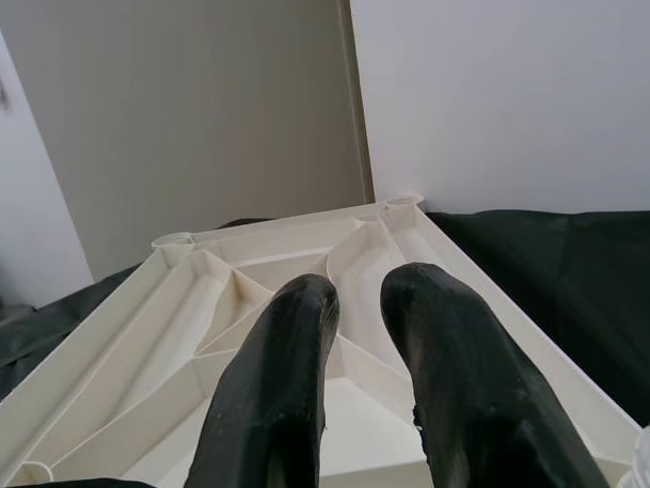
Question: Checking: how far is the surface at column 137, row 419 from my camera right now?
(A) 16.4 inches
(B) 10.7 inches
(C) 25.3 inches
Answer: (B) 10.7 inches

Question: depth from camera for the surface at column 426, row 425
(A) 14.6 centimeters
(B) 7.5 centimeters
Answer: (B) 7.5 centimeters

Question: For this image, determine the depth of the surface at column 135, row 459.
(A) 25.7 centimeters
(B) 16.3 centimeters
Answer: (A) 25.7 centimeters

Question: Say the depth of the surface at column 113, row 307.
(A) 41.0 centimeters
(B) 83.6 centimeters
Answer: (A) 41.0 centimeters

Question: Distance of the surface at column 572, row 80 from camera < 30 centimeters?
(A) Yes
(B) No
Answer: (B) No

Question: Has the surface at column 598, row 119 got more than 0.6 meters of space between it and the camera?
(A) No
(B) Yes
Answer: (A) No

